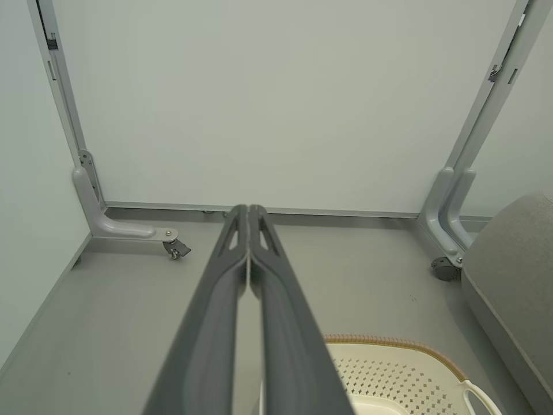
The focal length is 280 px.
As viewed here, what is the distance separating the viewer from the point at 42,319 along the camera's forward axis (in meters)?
0.537

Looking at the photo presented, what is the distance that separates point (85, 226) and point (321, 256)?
0.611 m

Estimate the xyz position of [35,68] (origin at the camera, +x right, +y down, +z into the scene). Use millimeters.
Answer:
(-402, -234, 409)

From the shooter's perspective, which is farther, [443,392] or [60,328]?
[60,328]

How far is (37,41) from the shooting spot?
40.6 cm

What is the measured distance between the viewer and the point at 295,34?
0.579 m

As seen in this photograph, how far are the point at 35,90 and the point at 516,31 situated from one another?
980 mm

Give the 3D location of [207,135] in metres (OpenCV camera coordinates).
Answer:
(-0.168, -0.178, 0.676)

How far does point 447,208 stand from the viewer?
88.2cm

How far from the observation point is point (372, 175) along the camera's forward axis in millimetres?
803

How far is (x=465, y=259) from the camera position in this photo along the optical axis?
2.225ft

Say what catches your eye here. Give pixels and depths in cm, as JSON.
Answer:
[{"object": "basket", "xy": [389, 368], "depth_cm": 48.6}]

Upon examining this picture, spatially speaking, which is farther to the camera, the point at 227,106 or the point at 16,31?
the point at 227,106

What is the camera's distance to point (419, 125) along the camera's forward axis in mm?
737

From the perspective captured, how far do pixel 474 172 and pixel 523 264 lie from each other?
37.1cm

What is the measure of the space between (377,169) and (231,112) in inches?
16.43

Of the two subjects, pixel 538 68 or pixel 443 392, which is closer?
pixel 443 392

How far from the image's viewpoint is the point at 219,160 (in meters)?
0.719
